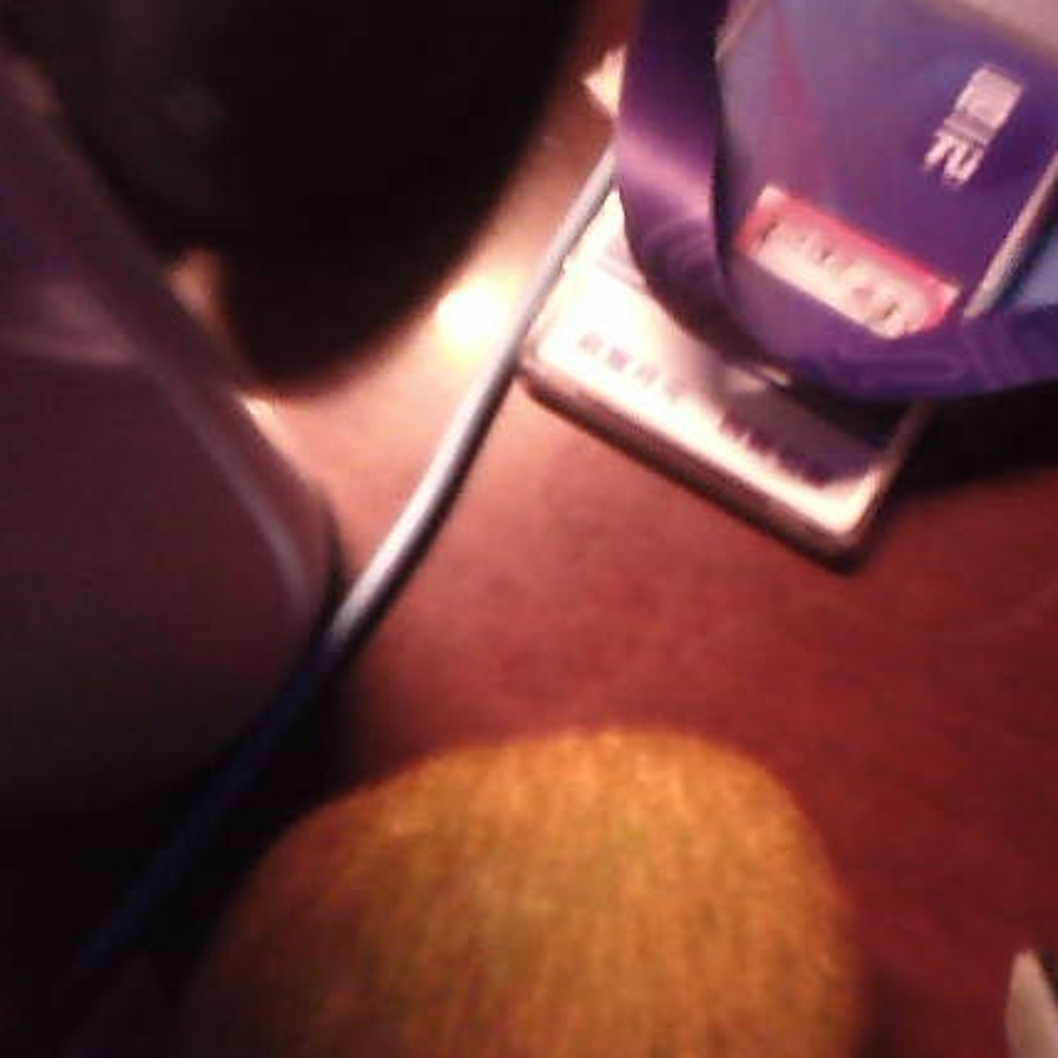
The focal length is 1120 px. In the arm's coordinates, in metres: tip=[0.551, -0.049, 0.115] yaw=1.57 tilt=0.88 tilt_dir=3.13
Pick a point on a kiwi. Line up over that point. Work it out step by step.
Kiwi: pixel (576, 920)
Going straight down, the gripper lands at: (582, 965)
Offset right in the picture ≈ -0.001 m
Offset up in the picture ≈ 0.004 m
Picture right, in the arm's axes = (cos(yaw), sin(yaw)) = (cos(1.57), sin(1.57)) = (0.001, 1.000)
Picture up, in the arm's axes = (-sin(yaw), cos(yaw)) = (-1.000, 0.001)
Move = offset right × picture right + offset up × picture up = -0.001 × (0.001, 1.000) + 0.004 × (-1.000, 0.001) = (-0.004, -0.001) m
Target = tip + move = (0.551, -0.049) + (-0.004, -0.001) = (0.547, -0.050) m
Distance to move = √((-0.004)² + (-0.001)²) = 0.004 m
Lined up already (within 0.02 m)? 0.004 < 0.02, so yes
